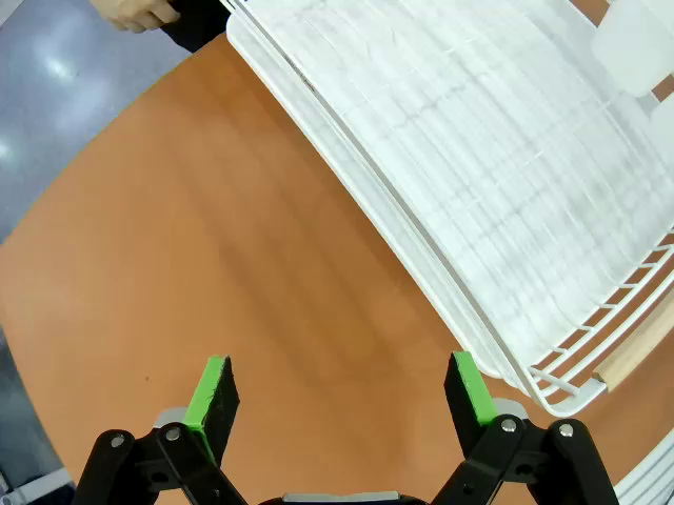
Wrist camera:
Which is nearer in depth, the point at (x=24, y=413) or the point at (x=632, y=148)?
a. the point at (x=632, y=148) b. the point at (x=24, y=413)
a.

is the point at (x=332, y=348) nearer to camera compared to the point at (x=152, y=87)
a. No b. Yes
b.

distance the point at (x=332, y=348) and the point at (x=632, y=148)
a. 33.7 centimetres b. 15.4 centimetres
a.

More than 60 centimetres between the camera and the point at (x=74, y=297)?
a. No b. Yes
a.

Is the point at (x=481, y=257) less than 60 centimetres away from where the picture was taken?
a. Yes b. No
a.

